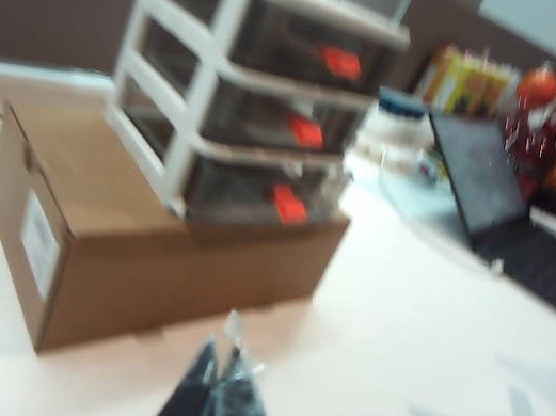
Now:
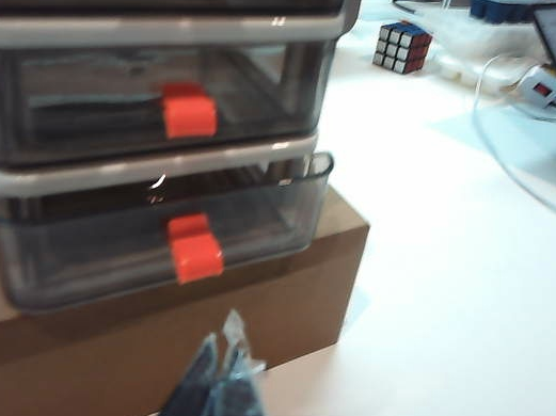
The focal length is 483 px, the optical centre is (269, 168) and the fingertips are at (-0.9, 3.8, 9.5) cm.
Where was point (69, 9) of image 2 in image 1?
[278, 72]
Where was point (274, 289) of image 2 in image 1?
[298, 250]
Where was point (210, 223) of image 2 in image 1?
[292, 195]
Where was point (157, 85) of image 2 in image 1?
[290, 115]
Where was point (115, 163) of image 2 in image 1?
[261, 152]
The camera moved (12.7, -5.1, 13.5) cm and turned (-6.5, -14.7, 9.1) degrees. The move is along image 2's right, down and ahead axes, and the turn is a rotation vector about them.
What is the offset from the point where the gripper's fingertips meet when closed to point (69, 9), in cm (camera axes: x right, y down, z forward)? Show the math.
Same point in image 1: (278, 72)
Lens distortion: small
Without the rotation = (278, 72) rotated by (6.5, 14.7, -9.1) degrees = (386, -2)
Shift in x = 386 − 69 = 317 px
Pixels from centre = 386 − 269 = 117 px
Depth = (focal length × move right − pixels from centre × move ahead) ÷ shift = (483 × 12.7 − 117 × 13.5) ÷ 317 = (6134.1 − 1579.5) ÷ 317 = 4554.6 ÷ 317 = 14.4 cm
Right of the camera = (x − centre x) × depth ÷ focal length = (69 − 269) × 14.4 ÷ 483 = -6.0 cm
Down from the camera = (y − centre y) × depth ÷ focal length = (9 − 168) × 14.4 ÷ 483 = -4.7 cm
Offset = (right, down, depth) − fingertips = (-6.0, -4.7, 14.4) − (-0.9, 3.8, 9.5) = (-5.1, -8.5, 4.9) cm
Between the fingers? no
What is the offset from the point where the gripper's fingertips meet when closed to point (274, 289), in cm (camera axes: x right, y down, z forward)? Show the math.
Same point in image 1: (298, 250)
Lens distortion: small
Without the rotation = (298, 250) rotated by (6.5, 14.7, -9.1) degrees = (435, 181)
Shift in x = 435 − 274 = 161 px
Pixels from centre = 435 − 269 = 166 px
Depth = (focal length × move right − pixels from centre × move ahead) ÷ shift = (483 × 12.7 − 166 × 13.5) ÷ 161 = (6134.1 − 2241) ÷ 161 = 3893.1 ÷ 161 = 24.2 cm
Right of the camera = (x − centre x) × depth ÷ focal length = (274 − 269) × 24.2 ÷ 483 = 0.3 cm
Down from the camera = (y − centre y) × depth ÷ focal length = (289 − 168) × 24.2 ÷ 483 = 6.1 cm
Offset = (right, down, depth) − fingertips = (0.3, 6.1, 24.2) − (-0.9, 3.8, 9.5) = (1.2, 2.3, 14.7) cm
Between the fingers? no
